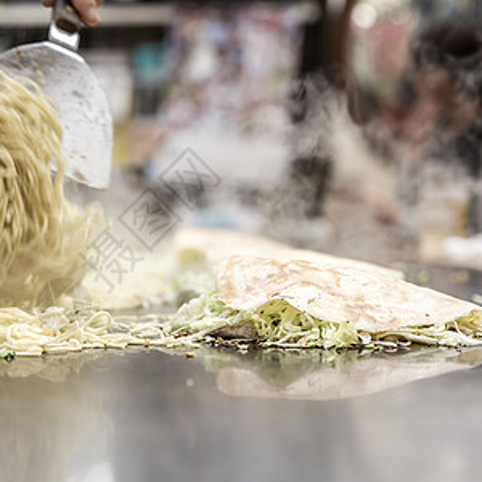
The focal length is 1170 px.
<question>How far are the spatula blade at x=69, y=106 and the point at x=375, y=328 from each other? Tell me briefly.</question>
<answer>About 295 millimeters apart.</answer>
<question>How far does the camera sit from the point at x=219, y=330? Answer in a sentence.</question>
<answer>It's 854 millimeters away.</answer>
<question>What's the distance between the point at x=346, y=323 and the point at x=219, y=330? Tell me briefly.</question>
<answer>Approximately 93 millimeters.</answer>
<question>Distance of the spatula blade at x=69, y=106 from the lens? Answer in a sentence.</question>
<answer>Its depth is about 926 millimeters.</answer>
